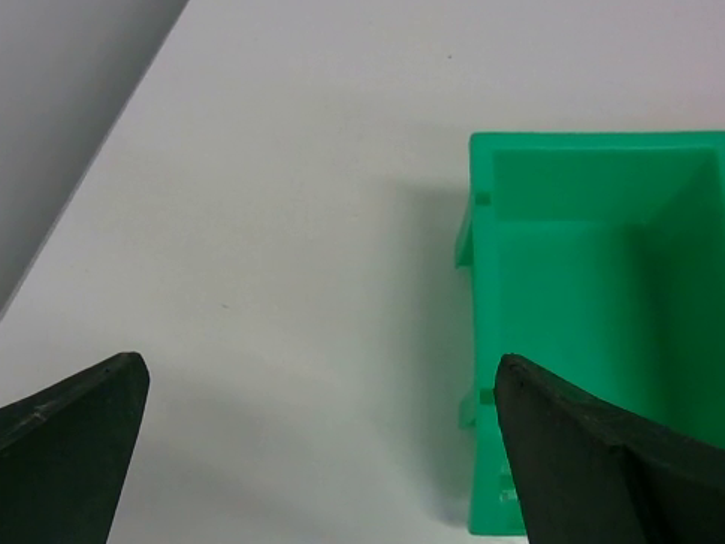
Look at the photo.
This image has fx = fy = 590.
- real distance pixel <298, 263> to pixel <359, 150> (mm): 85
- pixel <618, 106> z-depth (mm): 372
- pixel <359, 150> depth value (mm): 373
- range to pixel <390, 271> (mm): 340
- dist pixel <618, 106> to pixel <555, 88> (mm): 40
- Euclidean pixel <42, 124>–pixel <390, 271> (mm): 301
